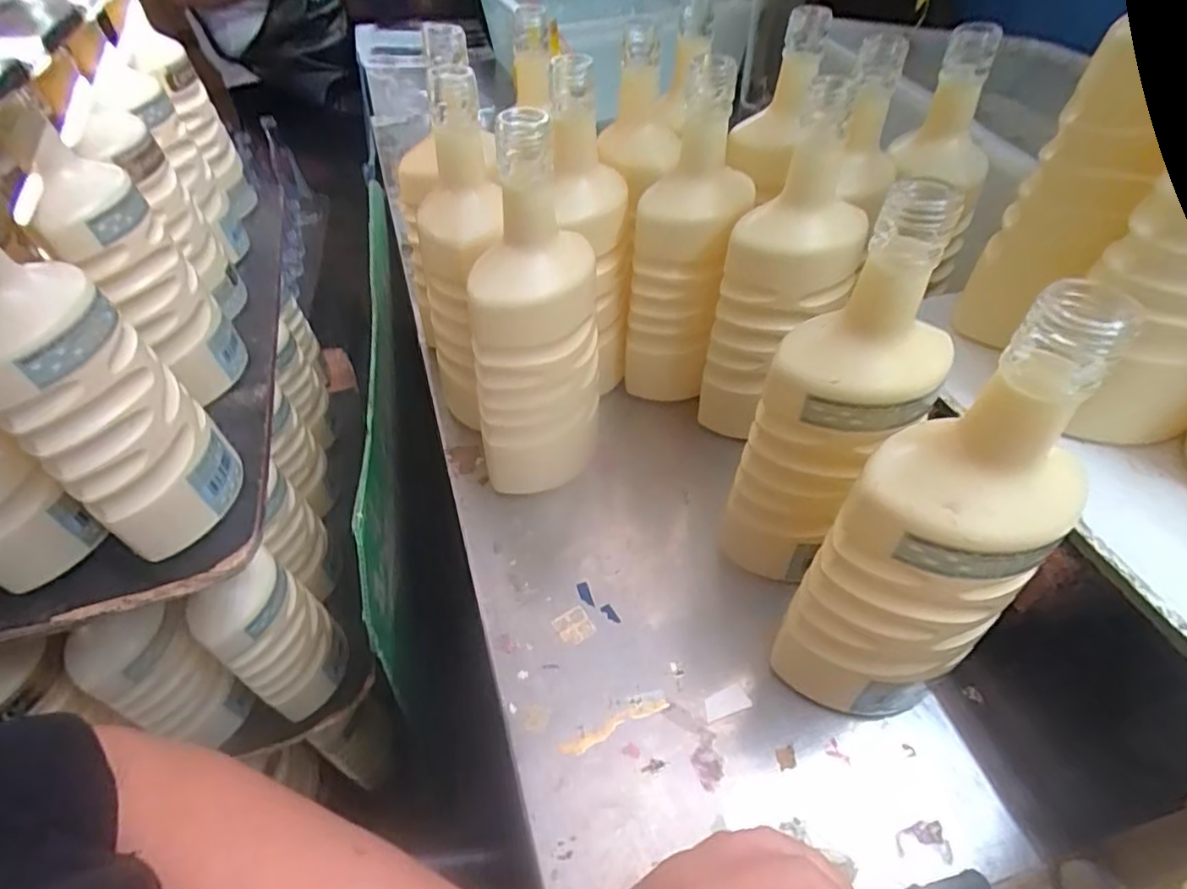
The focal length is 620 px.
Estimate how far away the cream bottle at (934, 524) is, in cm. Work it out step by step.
Endpoints: (1131, 297), (804, 696)
Actual size ≈ 23.5 cm
Size in pixels = √((1131 − 804)² + (696 − 297)²) = 516 px
Distance from the camera = focal length × actual size ÷ size in pixels = 620 × 23.5 ÷ 516 = 28.2 cm
